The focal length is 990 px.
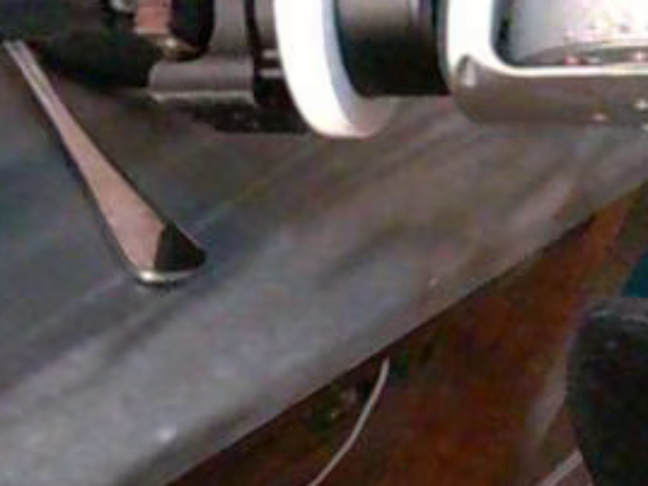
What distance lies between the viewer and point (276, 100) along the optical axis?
22.1 centimetres

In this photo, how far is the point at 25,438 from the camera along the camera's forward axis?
0.566 feet

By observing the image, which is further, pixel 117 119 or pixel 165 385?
pixel 117 119

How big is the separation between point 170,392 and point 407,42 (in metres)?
0.085

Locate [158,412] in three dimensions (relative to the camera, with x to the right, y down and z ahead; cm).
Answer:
(-3.2, 3.3, 18.7)

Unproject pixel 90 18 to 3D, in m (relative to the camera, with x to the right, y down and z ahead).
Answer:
(-0.060, -0.057, 0.246)

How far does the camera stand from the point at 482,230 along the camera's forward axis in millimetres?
266

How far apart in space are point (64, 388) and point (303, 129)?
3.34 inches

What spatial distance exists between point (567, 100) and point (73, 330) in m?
0.108

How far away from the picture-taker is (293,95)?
8.46 inches

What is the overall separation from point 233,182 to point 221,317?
0.175ft

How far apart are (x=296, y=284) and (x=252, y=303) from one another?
0.013 m

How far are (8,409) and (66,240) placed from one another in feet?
0.174

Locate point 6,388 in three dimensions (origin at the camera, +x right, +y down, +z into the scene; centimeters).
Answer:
(-6.1, 2.8, 18.1)

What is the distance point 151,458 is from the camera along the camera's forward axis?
0.181 metres

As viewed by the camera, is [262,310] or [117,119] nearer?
[262,310]

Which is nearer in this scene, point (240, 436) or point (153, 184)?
point (240, 436)

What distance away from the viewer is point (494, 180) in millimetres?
290

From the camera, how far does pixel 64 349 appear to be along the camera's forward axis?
0.633 ft

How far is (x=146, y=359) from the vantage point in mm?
196

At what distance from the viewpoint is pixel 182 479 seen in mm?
191
